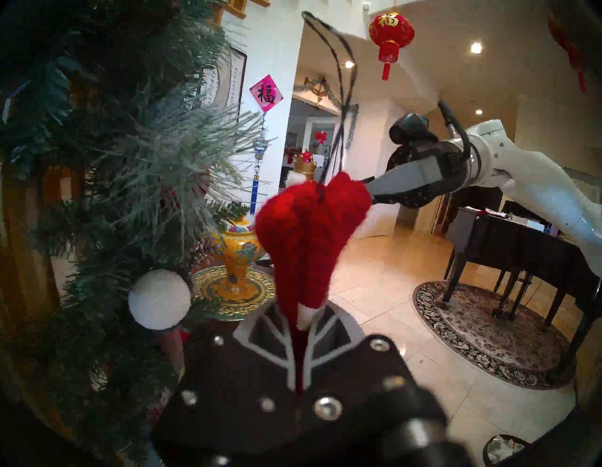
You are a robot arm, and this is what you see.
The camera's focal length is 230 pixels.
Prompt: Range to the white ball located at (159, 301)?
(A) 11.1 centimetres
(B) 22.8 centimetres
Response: B

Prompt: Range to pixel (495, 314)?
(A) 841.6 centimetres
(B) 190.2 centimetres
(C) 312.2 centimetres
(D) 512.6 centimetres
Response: B

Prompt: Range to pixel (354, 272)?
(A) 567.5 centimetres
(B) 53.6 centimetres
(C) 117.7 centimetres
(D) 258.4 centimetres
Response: D

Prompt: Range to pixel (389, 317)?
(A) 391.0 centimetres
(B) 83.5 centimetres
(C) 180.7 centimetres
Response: C

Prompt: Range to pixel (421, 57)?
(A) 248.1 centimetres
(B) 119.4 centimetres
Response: A

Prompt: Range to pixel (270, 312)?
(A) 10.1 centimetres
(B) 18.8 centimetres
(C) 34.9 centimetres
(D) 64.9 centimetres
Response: A

